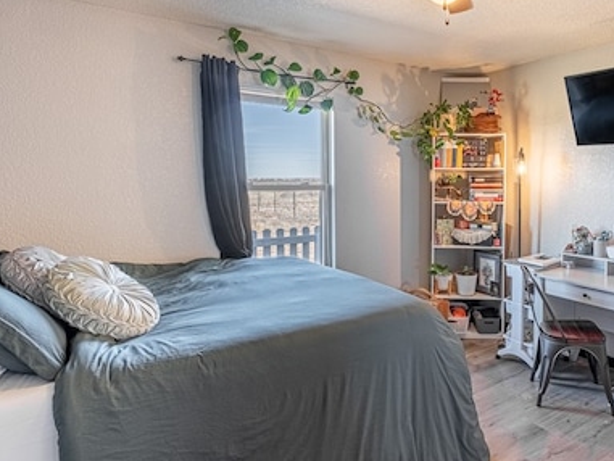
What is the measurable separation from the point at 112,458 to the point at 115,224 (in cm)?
175

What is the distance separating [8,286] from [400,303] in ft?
4.82

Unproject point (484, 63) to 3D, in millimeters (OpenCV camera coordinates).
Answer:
(1559, -1466, 3561)

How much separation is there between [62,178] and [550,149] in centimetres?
343

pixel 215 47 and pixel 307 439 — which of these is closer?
pixel 307 439

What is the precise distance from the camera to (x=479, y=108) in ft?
11.9

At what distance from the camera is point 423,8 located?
7.90 feet

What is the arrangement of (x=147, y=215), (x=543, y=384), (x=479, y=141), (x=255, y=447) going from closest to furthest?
(x=255, y=447), (x=543, y=384), (x=147, y=215), (x=479, y=141)

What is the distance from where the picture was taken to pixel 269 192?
345cm

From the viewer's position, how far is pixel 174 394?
1.53m

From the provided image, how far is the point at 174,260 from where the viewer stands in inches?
124

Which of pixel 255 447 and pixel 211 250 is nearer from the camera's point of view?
pixel 255 447

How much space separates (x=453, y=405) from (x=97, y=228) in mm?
2248

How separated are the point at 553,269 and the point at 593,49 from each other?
5.52 ft

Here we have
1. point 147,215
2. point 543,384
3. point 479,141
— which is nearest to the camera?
point 543,384

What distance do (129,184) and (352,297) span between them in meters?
1.68

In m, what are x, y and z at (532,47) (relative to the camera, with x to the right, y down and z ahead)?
(1.72, -1.39, 3.01)

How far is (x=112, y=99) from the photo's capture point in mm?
2872

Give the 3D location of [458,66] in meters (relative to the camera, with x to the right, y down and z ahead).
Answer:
(1.38, -1.49, 3.73)

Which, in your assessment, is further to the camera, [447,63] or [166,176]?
[447,63]

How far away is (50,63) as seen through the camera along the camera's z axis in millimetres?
2723

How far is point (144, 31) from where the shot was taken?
2.89 meters

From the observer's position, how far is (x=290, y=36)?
3.12m
